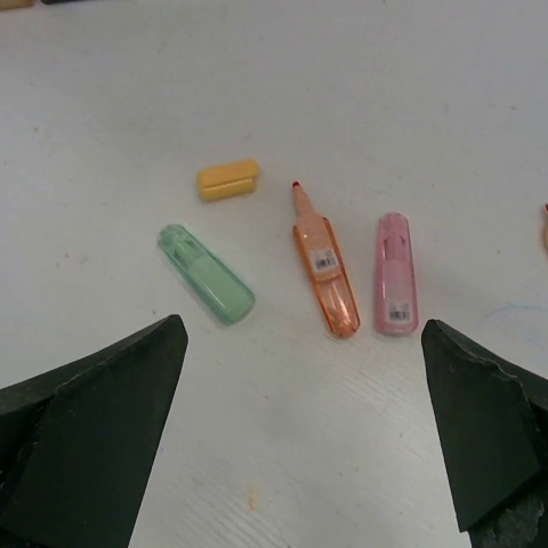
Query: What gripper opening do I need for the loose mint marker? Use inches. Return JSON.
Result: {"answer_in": 1.0}
